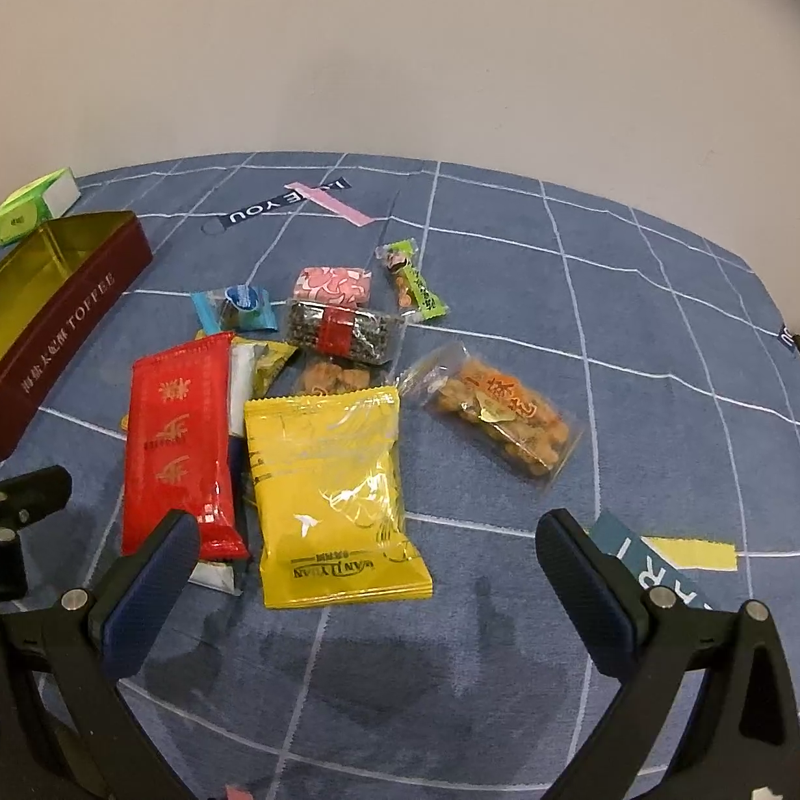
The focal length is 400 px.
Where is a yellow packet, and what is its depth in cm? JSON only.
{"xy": [324, 455], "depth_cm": 17.2}
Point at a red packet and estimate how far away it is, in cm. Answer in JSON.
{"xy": [176, 455], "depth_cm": 15.9}
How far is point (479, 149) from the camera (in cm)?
40.0
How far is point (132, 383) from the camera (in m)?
0.18
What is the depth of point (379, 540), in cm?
15.5
